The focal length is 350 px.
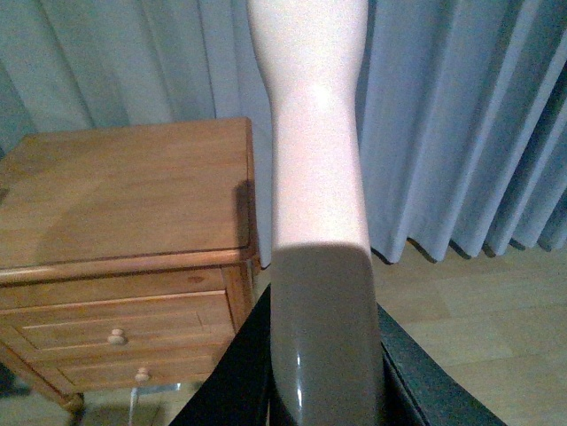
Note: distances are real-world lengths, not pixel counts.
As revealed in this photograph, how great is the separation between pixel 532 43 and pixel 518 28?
71 mm

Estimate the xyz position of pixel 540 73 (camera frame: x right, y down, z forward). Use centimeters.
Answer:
(54.6, -30.4, 74.1)

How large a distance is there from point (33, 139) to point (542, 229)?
4.810 ft

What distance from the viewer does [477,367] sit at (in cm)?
87.6

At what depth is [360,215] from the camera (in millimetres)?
82

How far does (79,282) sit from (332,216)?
512 mm

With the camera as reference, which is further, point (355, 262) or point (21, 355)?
point (21, 355)

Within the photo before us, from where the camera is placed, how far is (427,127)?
2.606 ft

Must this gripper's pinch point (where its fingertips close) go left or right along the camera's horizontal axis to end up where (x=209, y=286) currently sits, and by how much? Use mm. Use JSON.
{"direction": "left", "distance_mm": 117}

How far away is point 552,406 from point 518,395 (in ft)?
0.211

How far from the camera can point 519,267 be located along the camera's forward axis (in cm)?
113.3

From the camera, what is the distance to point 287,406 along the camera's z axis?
67 mm

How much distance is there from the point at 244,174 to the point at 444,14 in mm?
482

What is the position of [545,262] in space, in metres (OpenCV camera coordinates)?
(0.861, 0.149, 1.149)

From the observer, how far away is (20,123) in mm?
726

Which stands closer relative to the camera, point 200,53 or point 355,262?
point 355,262

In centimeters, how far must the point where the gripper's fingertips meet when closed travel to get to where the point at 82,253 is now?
45.8

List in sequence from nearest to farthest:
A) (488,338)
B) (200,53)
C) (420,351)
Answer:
1. (420,351)
2. (200,53)
3. (488,338)

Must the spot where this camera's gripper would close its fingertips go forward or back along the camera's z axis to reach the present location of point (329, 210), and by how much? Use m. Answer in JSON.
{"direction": "back", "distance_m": 0.022}

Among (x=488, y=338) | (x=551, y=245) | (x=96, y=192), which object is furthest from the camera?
(x=551, y=245)

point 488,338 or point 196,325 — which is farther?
point 488,338

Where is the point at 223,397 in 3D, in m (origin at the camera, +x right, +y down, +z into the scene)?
(-0.010, 0.031, 0.061)

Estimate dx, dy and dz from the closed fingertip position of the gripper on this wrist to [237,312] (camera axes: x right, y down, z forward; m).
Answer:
(-0.081, 0.131, 0.466)

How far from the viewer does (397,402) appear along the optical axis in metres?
0.067

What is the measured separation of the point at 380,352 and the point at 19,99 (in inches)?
34.16

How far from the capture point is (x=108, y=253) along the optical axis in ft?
1.520

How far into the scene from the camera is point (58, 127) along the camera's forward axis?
2.402 ft
